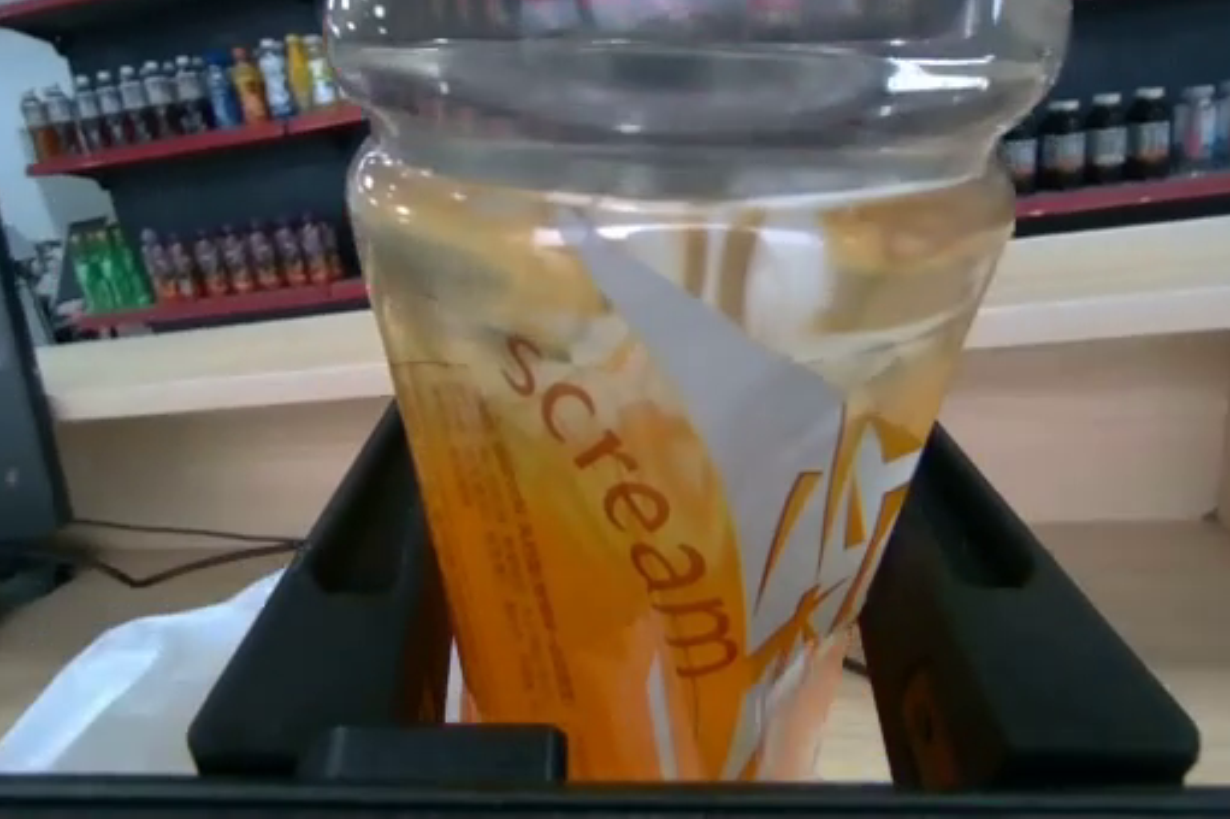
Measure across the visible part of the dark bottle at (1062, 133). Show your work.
True size ≈ 17.4 cm
Edges: (1060, 189), (1064, 103)
Size in pixels = sqrt((1064 - 1060)^2 + (189 - 103)^2) = 86 px
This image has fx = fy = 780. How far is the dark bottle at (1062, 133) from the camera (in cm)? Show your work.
Depth = focal length * true size / size in pixels = 780 * 17.4 / 86 = 157.8 cm
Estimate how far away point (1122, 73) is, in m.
1.653
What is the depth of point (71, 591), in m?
0.589
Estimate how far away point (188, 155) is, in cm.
189.7
